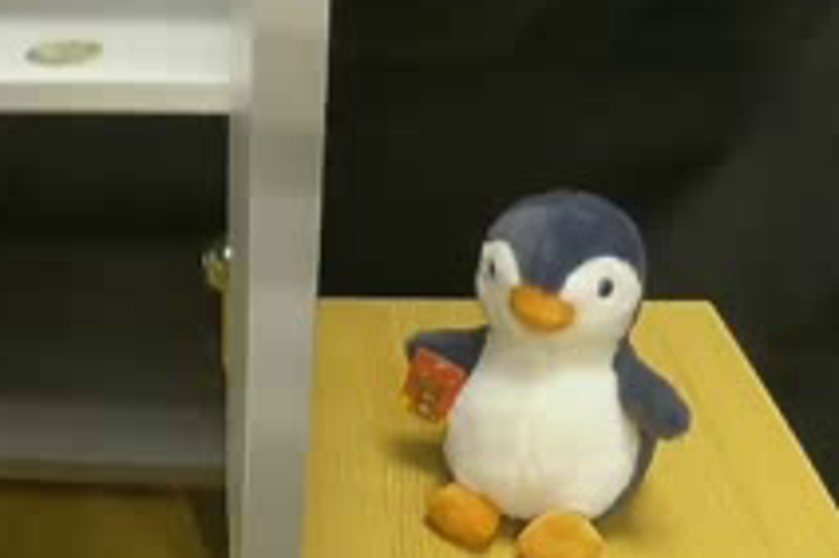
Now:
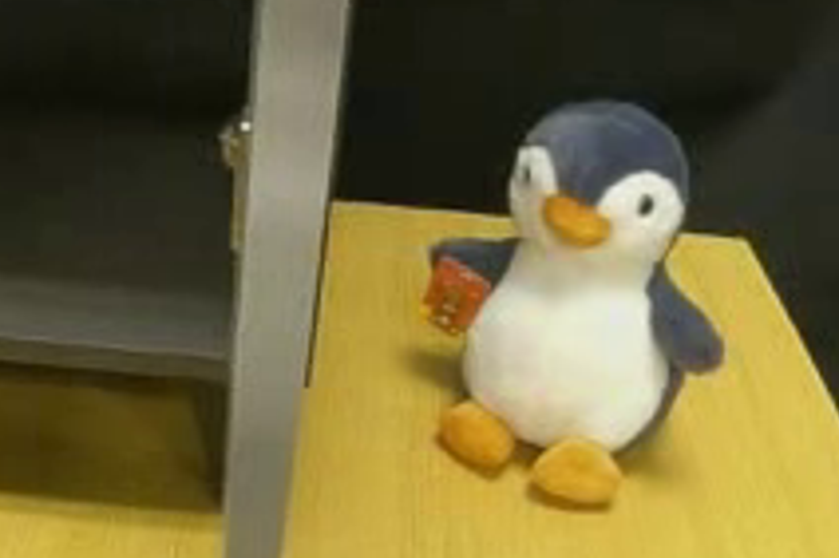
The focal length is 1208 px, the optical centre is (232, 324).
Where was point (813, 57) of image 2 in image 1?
[762, 118]
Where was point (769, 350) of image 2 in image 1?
[737, 408]
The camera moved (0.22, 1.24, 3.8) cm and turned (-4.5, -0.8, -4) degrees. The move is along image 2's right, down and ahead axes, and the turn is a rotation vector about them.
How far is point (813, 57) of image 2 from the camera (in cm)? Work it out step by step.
Same point in image 1: (762, 118)
Lens distortion: too large to triangulate
Depth ≈ 90.8 cm
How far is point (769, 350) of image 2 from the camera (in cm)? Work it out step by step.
Same point in image 1: (737, 408)
Lens distortion: too large to triangulate
Depth ≈ 73.6 cm
